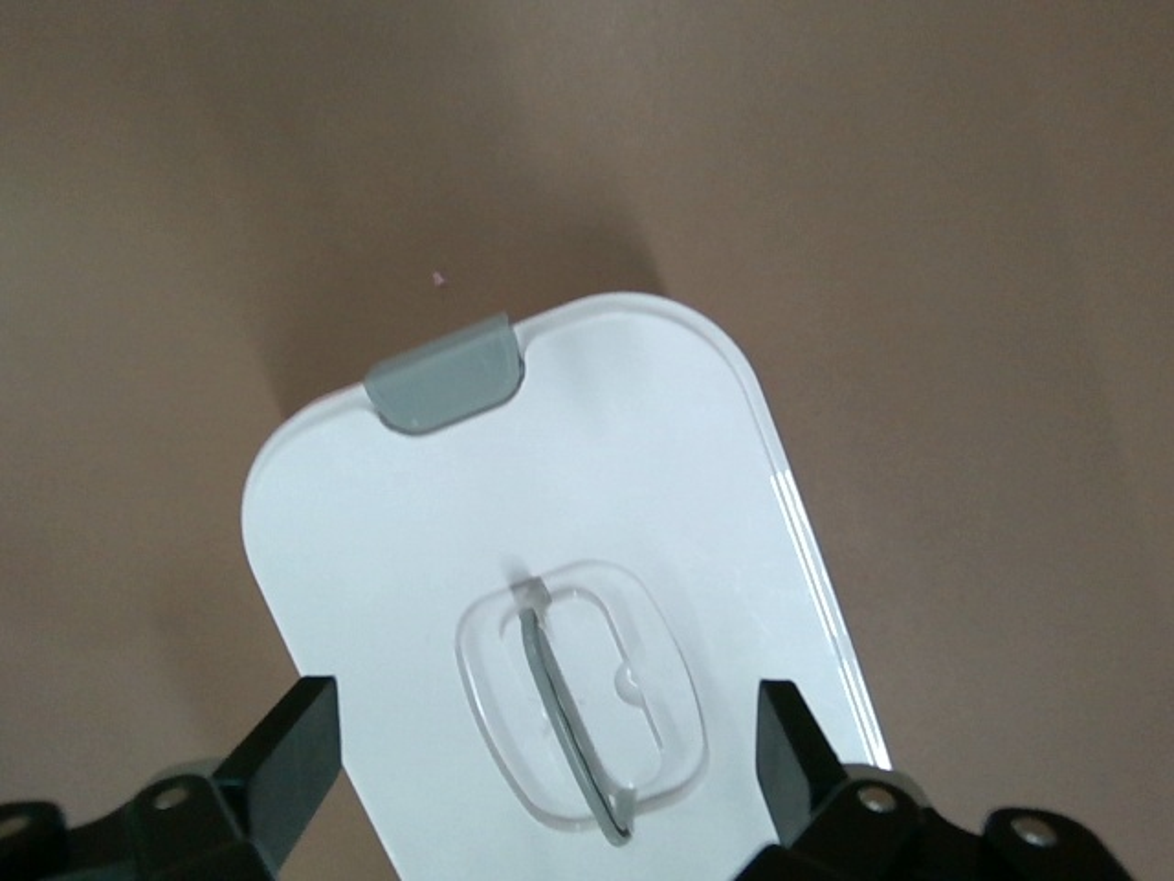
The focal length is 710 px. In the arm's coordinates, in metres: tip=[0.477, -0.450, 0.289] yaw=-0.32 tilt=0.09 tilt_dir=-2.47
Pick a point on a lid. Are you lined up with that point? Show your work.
Lid: at (540, 549)
Spot straight below the gripper: (584, 542)
Offset right in the image ≈ -0.019 m
Offset up in the image ≈ -0.003 m
Image right, in the arm's axes = (cos(yaw), sin(yaw)) = (cos(-0.32), sin(-0.32)) = (0.949, -0.315)
Image up, in the arm's axes = (-sin(yaw), cos(yaw)) = (0.315, 0.949)
Move = offset right × image right + offset up × image up = -0.019 × (0.949, -0.315) + (-0.003) × (0.315, 0.949) = (-0.019, 0.003) m
New position = tip + move = (0.477, -0.450) + (-0.019, 0.003) = (0.458, -0.447) m
Distance to move = √((-0.019)² + 0.003²) = 0.019 m
Lined up (within 0.02 m)? 0.019 < 0.02, so yes
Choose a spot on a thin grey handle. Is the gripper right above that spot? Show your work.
Thin grey handle: at (613, 802)
Spot straight below the gripper: (584, 542)
Offset right in the image ≈ 0.010 m
Offset up in the image ≈ -0.119 m
Image right, in the arm's axes = (cos(yaw), sin(yaw)) = (cos(-0.32), sin(-0.32)) = (0.949, -0.315)
Image up, in the arm's axes = (-sin(yaw), cos(yaw)) = (0.315, 0.949)
Move = offset right × image right + offset up × image up = 0.010 × (0.949, -0.315) + (-0.119) × (0.315, 0.949) = (-0.028, -0.116) m
New position = tip + move = (0.477, -0.450) + (-0.028, -0.116) = (0.449, -0.566) m
Distance to move = √((-0.028)² + (-0.116)²) = 0.119 m
Lined up (within 0.02 m)? 0.119 ≥ 0.02, so no
